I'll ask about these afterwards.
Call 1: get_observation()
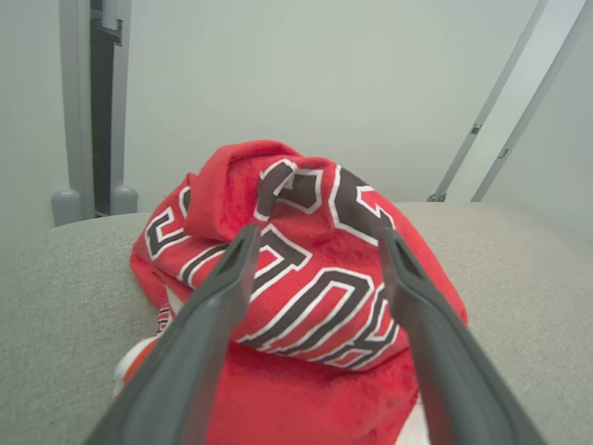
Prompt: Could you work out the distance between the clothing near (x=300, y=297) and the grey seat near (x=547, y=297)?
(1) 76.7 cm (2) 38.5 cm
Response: (2) 38.5 cm

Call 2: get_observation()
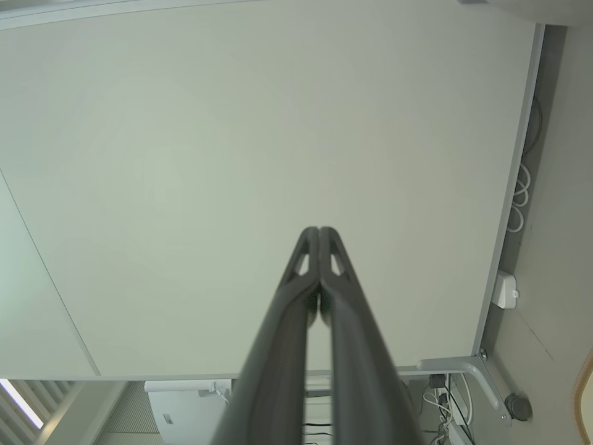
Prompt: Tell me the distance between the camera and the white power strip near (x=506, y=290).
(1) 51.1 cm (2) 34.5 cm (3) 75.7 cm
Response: (3) 75.7 cm

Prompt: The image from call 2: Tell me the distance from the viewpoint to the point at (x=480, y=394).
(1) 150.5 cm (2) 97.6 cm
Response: (2) 97.6 cm

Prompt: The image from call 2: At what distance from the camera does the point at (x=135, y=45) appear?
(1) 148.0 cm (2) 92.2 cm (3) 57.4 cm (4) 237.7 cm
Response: (3) 57.4 cm

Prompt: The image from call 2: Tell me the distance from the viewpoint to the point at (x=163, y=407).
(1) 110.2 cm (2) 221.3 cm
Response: (1) 110.2 cm

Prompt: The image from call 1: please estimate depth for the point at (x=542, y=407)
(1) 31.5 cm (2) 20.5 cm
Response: (2) 20.5 cm

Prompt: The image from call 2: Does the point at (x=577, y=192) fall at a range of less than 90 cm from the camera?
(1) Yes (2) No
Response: (1) Yes

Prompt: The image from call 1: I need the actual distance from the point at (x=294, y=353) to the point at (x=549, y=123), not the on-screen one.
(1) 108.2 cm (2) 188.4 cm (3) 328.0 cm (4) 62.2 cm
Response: (1) 108.2 cm

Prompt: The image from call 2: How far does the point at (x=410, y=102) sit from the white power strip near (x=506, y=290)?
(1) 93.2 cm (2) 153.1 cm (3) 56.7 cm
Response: (3) 56.7 cm

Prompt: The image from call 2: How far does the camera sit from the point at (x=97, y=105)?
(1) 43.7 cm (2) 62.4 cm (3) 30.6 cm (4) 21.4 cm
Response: (2) 62.4 cm

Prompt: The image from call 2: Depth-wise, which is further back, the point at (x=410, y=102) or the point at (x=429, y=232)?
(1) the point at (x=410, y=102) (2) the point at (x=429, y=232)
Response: (2) the point at (x=429, y=232)

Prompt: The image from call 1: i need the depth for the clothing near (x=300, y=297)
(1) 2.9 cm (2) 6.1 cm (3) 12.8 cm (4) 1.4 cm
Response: (3) 12.8 cm

